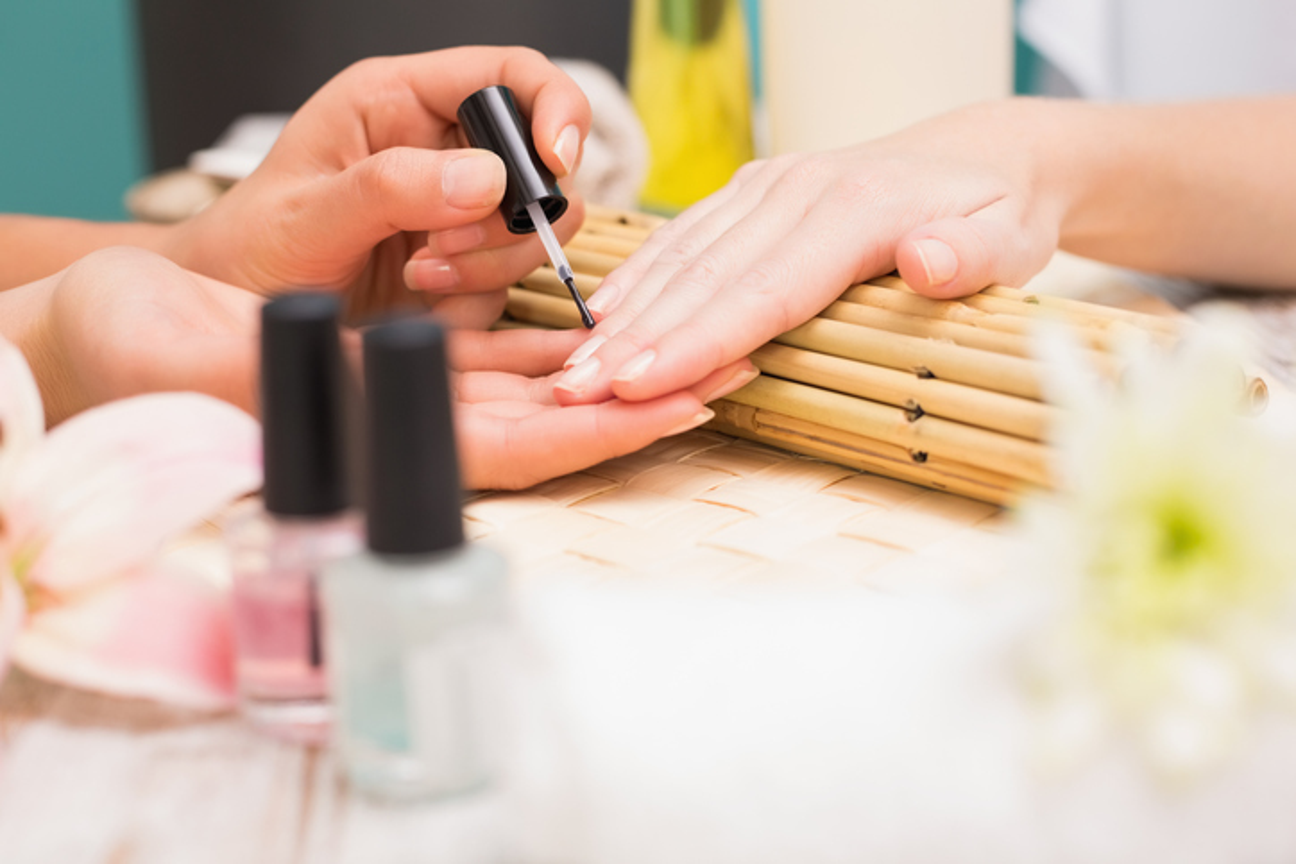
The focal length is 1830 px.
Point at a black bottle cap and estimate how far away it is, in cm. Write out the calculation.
Position in the image: (410, 440)
Opposite edges: (403, 321), (417, 553)
Size in pixels = √((417 − 403)² + (553 − 321)²) = 232 px
Real size ≈ 3.9 cm
Depth = focal length × real size / size in pixels = 1830 × 3.9 / 232 = 30.8 cm
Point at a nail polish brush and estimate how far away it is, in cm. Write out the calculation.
Position in the image: (521, 176)
Opposite edges: (480, 90), (591, 326)
Size in pixels = √((591 − 480)² + (326 − 90)²) = 261 px
Real size ≈ 7.2 cm
Depth = focal length × real size / size in pixels = 1830 × 7.2 / 261 = 50.5 cm
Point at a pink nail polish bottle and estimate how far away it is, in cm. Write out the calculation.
Position in the image: (294, 519)
Opposite edges: (280, 734), (308, 294)
Size in pixels = √((308 − 280)² + (734 − 294)²) = 441 px
Real size ≈ 7.8 cm
Depth = focal length × real size / size in pixels = 1830 × 7.8 / 441 = 32.4 cm
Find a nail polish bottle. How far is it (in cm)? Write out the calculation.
Position in the image: (414, 592)
Opposite edges: (407, 321), (421, 796)
Size in pixels = √((421 − 407)² + (796 − 321)²) = 475 px
Real size ≈ 7.9 cm
Depth = focal length × real size / size in pixels = 1830 × 7.9 / 475 = 30.4 cm
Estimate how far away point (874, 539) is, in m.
0.406
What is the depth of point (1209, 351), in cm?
27.9
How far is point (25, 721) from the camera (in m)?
0.338
